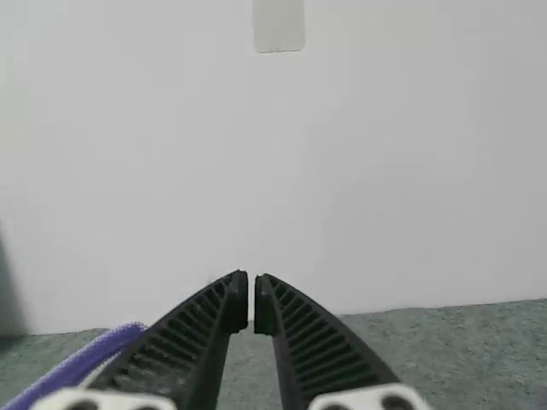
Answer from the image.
> Need to know if the spot at pixel <391, 35> is further from the camera than the spot at pixel <313, 381>.
Yes.
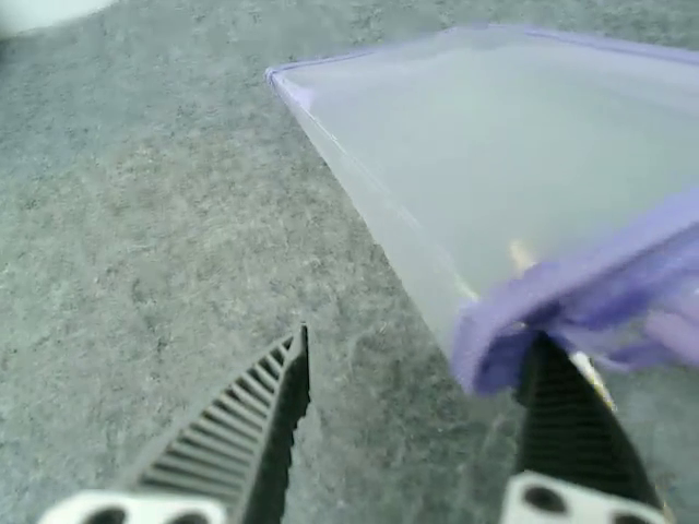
> Need to know if the spot at pixel <351, 33> is further from the camera than the spot at pixel <55, 344>.
Yes.
